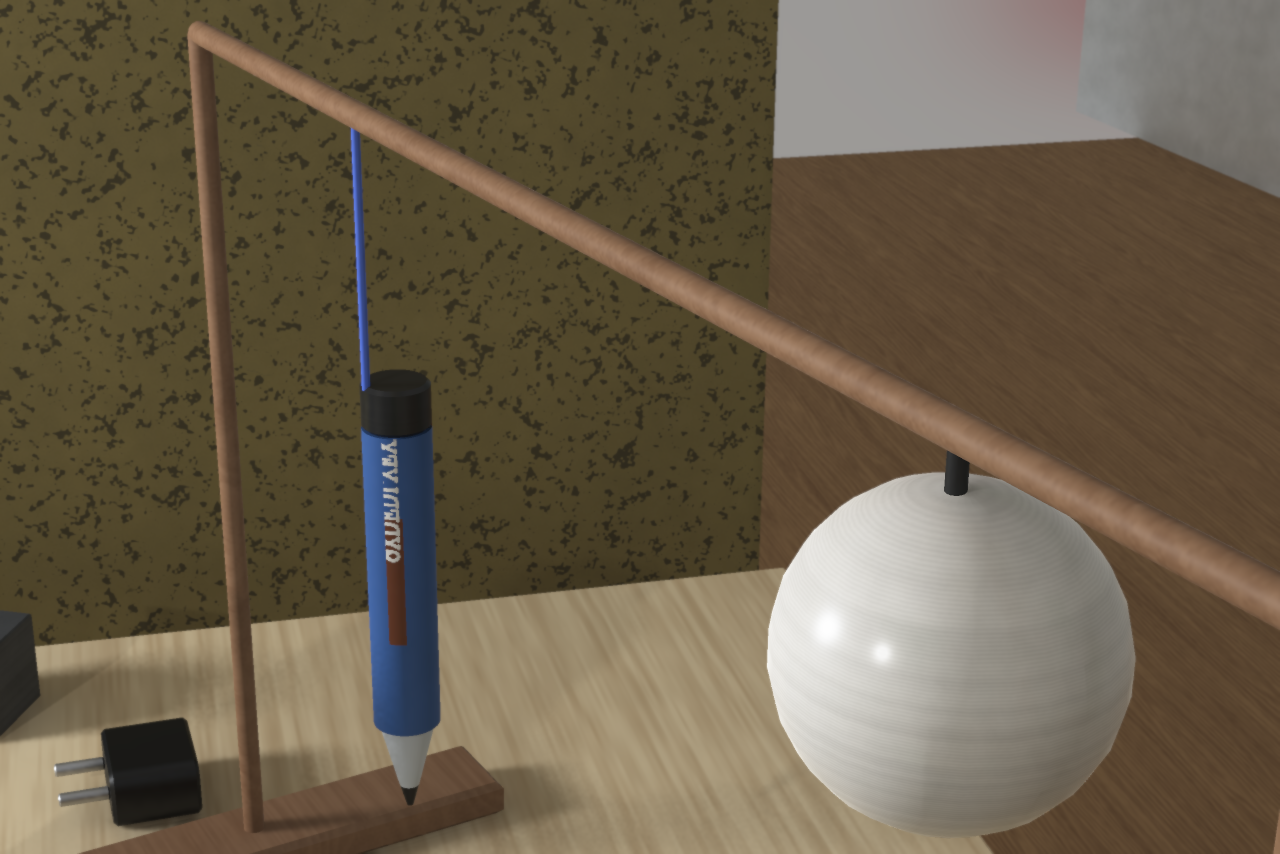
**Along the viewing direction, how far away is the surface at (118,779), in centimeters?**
67 cm

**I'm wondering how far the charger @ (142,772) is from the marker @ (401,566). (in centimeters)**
20 cm

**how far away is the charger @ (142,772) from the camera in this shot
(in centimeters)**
67 cm

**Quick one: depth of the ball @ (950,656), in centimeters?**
29 cm

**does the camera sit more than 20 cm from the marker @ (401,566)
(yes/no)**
Yes

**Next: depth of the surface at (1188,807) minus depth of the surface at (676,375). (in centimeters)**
154 cm

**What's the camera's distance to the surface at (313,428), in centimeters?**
86 cm

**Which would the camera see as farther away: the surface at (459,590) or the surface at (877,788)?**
The surface at (459,590)

